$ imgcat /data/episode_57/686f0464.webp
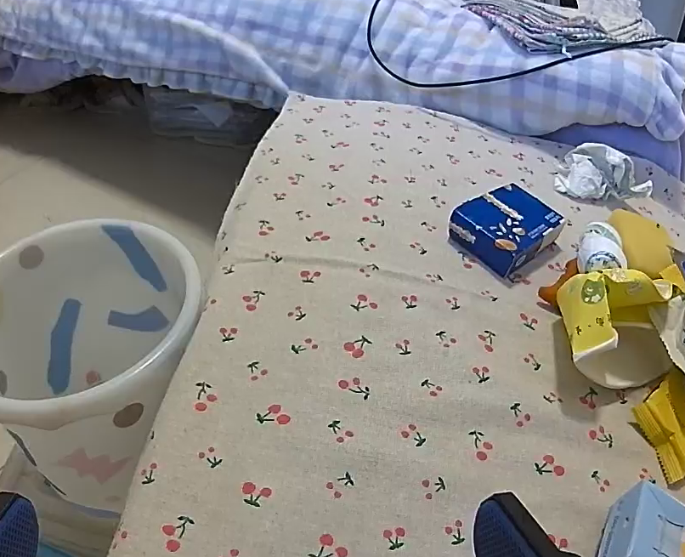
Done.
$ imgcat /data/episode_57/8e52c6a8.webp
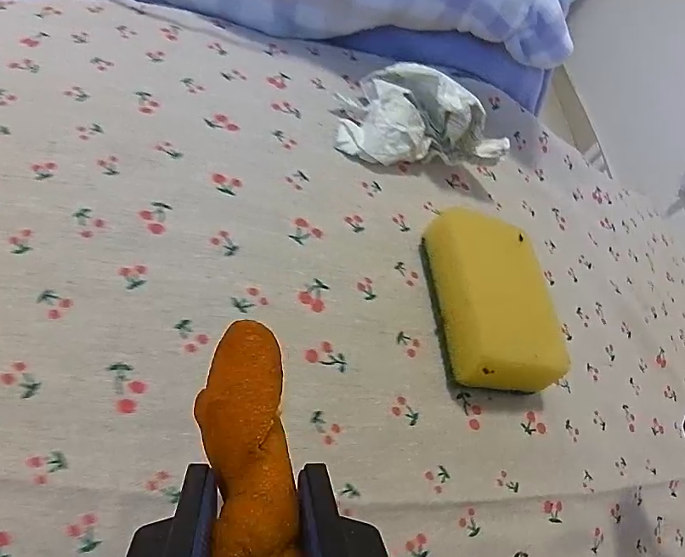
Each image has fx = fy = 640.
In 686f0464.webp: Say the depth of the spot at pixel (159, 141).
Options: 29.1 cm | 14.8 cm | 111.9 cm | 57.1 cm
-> 111.9 cm
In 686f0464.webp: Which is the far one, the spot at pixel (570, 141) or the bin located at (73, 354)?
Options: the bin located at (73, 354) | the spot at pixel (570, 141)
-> the spot at pixel (570, 141)
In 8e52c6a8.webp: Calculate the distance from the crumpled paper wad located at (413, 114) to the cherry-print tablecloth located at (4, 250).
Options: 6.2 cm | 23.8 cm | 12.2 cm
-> 23.8 cm
